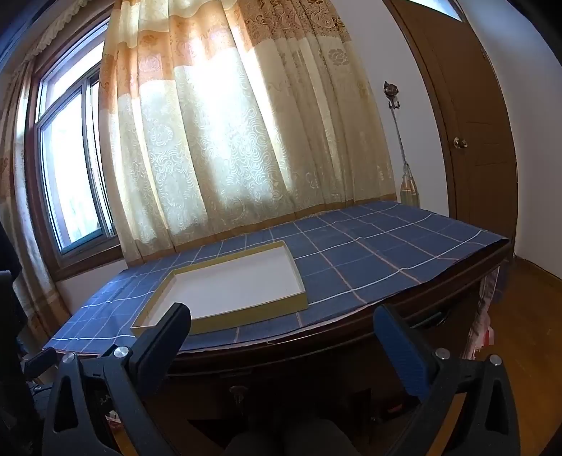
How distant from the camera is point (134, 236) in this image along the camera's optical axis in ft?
2.546

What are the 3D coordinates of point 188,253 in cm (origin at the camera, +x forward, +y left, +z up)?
(75.4, 33.7, -9.1)

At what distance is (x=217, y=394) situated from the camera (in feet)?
1.041

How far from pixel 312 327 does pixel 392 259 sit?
0.689 ft

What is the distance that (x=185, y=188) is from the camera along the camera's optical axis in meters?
0.741

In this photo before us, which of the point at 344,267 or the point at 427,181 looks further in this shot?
the point at 427,181

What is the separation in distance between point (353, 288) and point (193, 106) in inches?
29.62

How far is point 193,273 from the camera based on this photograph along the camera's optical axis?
1.741ft

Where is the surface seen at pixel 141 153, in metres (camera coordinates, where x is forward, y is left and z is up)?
(0.680, 0.525, 0.291)

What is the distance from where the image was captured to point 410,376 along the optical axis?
0.192ft

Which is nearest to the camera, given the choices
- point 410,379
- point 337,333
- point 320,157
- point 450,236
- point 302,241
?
point 410,379

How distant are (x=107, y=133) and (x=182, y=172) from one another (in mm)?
418

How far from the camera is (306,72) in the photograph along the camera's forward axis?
645 millimetres

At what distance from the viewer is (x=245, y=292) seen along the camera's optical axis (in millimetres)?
392

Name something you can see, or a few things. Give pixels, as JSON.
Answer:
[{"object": "keyhole", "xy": [238, 391]}]

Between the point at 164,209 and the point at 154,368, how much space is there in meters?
0.805

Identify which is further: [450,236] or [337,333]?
[450,236]

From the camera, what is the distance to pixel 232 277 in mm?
466
